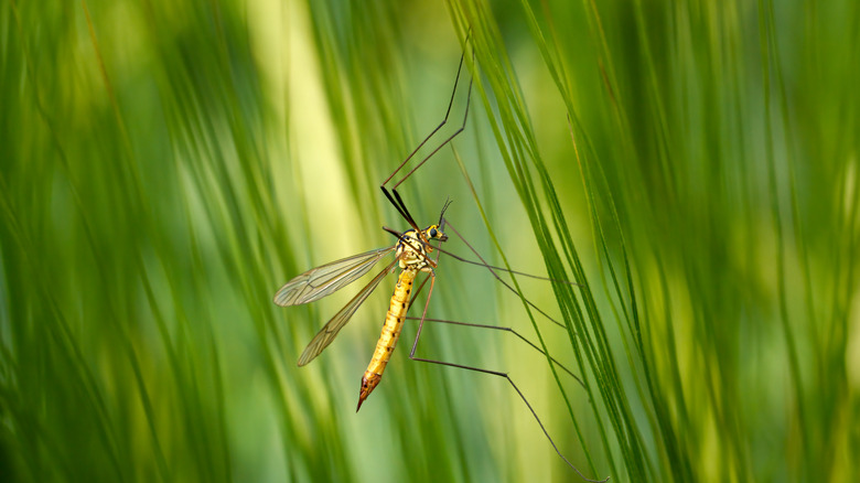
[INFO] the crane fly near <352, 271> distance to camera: 3.3 inches
